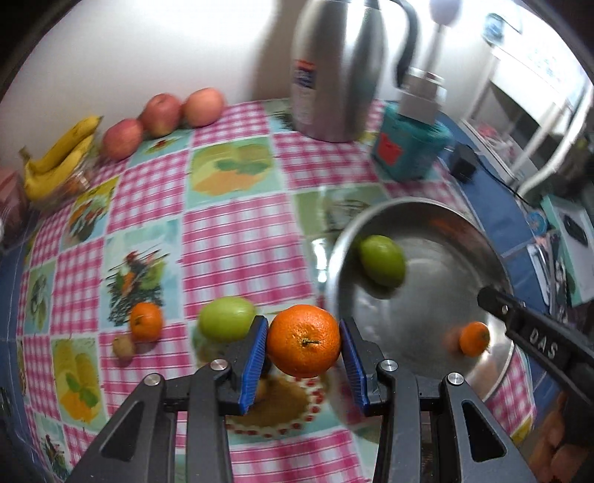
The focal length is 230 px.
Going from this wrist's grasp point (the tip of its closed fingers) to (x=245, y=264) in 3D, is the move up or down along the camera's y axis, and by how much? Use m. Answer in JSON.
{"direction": "up", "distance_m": 0.032}

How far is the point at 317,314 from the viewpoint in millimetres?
106

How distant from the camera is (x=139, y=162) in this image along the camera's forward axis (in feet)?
0.888

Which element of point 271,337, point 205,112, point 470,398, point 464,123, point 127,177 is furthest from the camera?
point 464,123

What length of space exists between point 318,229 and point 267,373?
0.488 ft

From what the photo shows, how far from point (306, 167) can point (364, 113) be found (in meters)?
0.125

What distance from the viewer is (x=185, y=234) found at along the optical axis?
0.736 ft

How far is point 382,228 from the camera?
8.68 inches

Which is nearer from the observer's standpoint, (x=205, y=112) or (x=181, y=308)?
(x=181, y=308)

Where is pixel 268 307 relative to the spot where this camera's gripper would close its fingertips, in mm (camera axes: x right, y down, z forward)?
(-28, 6, 69)

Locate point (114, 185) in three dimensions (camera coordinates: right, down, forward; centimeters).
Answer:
(-28.8, -11.7, 25.0)

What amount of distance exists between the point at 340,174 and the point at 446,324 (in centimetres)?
21.7

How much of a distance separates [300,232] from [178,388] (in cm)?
18.9

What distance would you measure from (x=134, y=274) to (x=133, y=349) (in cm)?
8.4

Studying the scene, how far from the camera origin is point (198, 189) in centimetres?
24.7

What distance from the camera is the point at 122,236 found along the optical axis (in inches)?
8.58

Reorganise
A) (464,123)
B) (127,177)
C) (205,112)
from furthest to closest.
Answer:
(464,123) > (205,112) > (127,177)

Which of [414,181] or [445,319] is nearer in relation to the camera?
[445,319]

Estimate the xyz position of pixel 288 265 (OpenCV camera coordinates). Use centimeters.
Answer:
(-1.2, 0.4, 21.7)

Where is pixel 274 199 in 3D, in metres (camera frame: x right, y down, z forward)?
(-0.030, -0.070, 0.248)

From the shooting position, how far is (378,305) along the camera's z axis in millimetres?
205

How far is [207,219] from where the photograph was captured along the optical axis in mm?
233

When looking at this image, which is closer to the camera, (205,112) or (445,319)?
(445,319)

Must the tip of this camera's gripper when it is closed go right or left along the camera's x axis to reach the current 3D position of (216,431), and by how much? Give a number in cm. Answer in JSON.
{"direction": "left", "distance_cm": 2.2}

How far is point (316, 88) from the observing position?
22.7 centimetres

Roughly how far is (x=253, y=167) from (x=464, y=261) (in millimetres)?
288

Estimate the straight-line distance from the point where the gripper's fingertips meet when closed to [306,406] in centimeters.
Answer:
9.4
